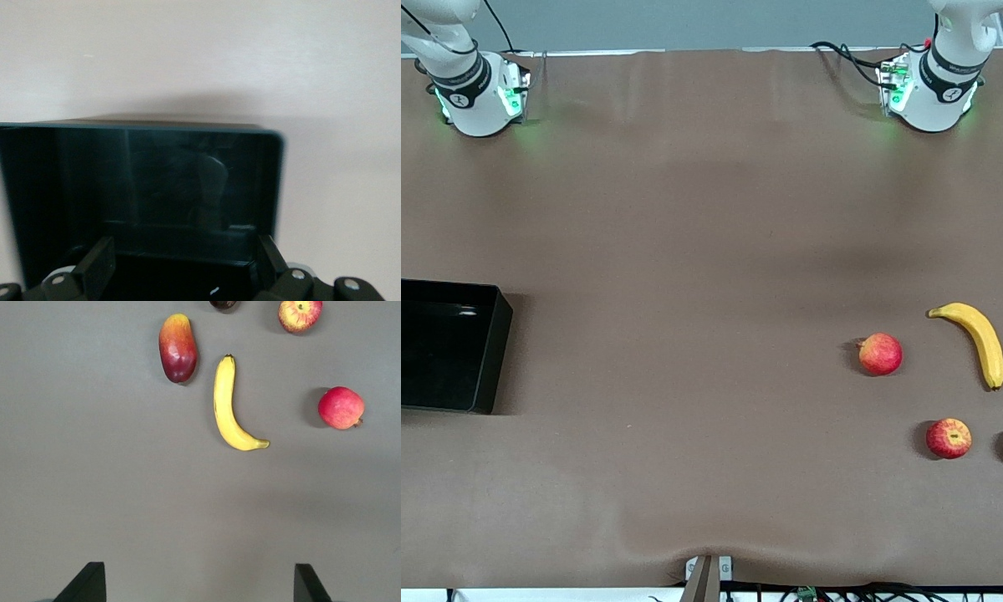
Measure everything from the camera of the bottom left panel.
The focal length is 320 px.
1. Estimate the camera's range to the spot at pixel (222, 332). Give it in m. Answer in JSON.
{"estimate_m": 0.62}
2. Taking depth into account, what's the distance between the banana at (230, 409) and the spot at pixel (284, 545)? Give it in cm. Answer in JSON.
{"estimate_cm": 32}
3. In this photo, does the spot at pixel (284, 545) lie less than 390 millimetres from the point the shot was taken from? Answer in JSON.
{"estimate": false}
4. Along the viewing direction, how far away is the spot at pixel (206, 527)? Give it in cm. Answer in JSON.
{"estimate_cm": 69}
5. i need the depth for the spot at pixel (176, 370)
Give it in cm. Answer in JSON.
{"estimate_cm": 59}
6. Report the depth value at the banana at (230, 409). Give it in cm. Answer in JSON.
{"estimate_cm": 62}
